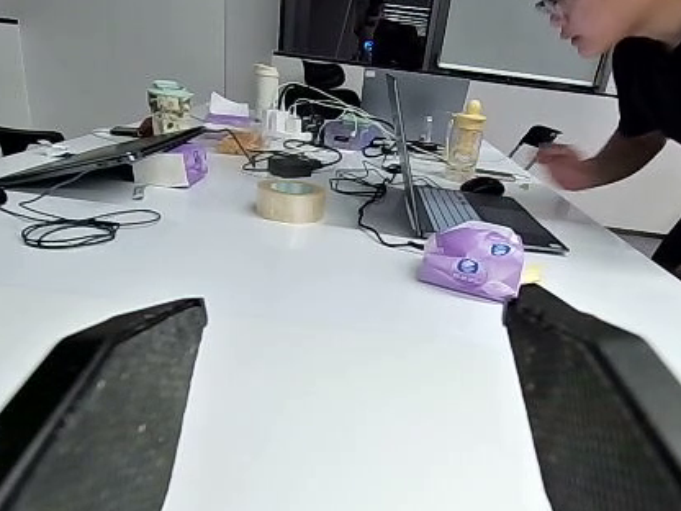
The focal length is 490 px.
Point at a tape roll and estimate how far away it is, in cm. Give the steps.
Pixel: (285, 202)
Edge pixels: (257, 202), (323, 202)
Span in the image = 323 - 257 = 66 px
Real span: about 10.0 cm
Depth = focal length * real span / span in the image = 490 * 10.0 / 66 = 74.2 cm
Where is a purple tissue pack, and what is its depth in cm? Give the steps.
Pixel: (473, 259)
Edge pixels: (427, 246), (522, 269)
Span in the image = sqrt((522 - 427)^2 + (269 - 246)^2) = 98 px
Real span: about 11.6 cm
Depth = focal length * real span / span in the image = 490 * 11.6 / 98 = 58.0 cm
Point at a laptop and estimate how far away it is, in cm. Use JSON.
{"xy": [434, 207], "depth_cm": 89.0}
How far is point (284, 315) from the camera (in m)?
0.50
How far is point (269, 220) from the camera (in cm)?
76.1
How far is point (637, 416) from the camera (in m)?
0.06
